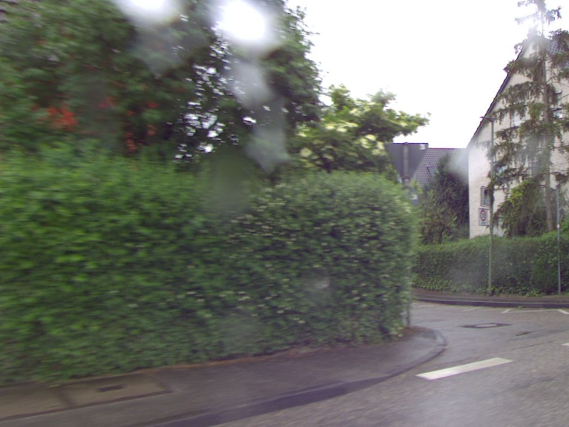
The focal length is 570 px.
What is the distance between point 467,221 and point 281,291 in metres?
27.0

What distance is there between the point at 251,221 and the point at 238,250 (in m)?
0.35

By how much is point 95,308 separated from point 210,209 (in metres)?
1.49

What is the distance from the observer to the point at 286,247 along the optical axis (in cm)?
696

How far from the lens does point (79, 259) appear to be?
228 inches

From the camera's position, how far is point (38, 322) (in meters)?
5.67

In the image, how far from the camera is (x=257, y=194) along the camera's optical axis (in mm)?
6837

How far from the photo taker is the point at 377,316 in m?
8.14

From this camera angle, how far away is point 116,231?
5.94m

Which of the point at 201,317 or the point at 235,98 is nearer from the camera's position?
the point at 201,317

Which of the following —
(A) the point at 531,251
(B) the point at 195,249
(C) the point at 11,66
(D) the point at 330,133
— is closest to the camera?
(B) the point at 195,249

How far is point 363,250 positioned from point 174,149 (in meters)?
2.75

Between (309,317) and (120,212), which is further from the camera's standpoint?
(309,317)

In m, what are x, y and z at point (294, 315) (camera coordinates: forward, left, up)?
(7.03, -0.14, -1.20)

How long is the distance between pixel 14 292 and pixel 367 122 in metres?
6.94

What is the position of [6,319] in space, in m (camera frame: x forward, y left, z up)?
(5.50, 2.44, -0.91)

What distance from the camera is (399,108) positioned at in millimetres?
10933

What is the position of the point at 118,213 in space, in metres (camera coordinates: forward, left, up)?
(5.87, 1.58, -0.01)

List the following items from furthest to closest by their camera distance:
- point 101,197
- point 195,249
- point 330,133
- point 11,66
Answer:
1. point 330,133
2. point 11,66
3. point 195,249
4. point 101,197

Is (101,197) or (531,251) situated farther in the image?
(531,251)

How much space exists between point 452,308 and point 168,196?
11839 mm

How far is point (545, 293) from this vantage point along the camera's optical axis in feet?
54.7

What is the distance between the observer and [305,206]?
7117 mm
